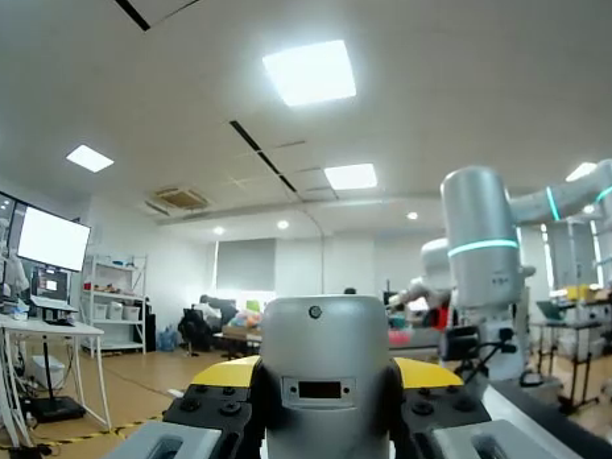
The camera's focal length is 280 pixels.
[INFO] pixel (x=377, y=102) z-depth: 221 centimetres.
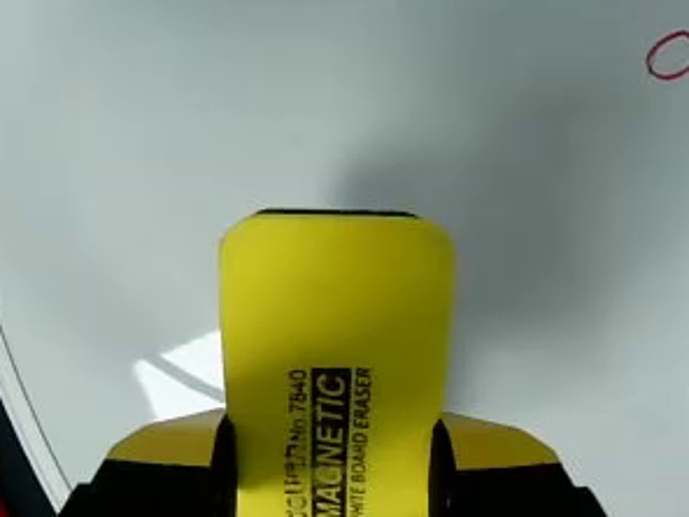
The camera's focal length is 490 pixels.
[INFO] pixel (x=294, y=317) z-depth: 10 centimetres.
